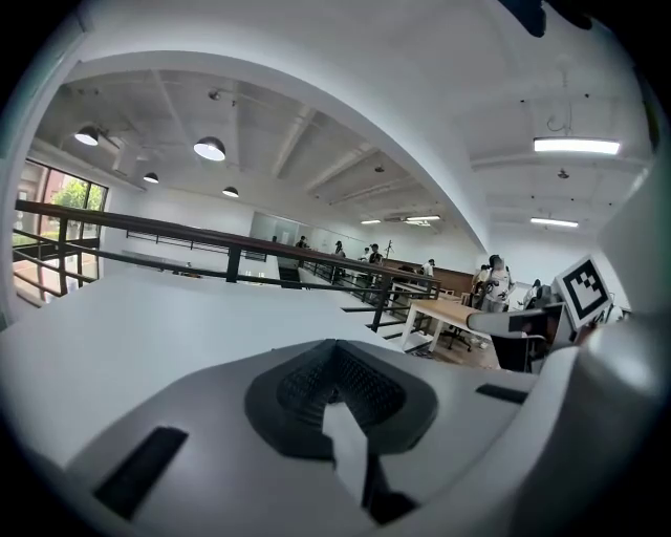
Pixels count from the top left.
Input: Guess how far the spot at pixel (x=371, y=123) is from the lens.
Output: 1048 mm.
Input: Which has the larger distance to the camera, the spot at pixel (x=377, y=227) or the spot at pixel (x=380, y=124)?
Output: The spot at pixel (x=377, y=227).
Input: What's the 3D distance the spot at pixel (x=380, y=124) to the spot at pixel (x=371, y=123)?
Output: 101 mm.
Input: distance camera the spot at pixel (x=433, y=293)
Output: 2205 mm.
Input: Is the camera closer to the spot at pixel (x=459, y=203) than to the spot at pixel (x=191, y=314)?
Output: No.
Input: Between the spot at pixel (x=191, y=314) and the spot at pixel (x=433, y=293), how far is it?
Output: 2695 mm.
Input: Depth of the spot at pixel (x=287, y=325) from the viewer?
Output: 479 mm.
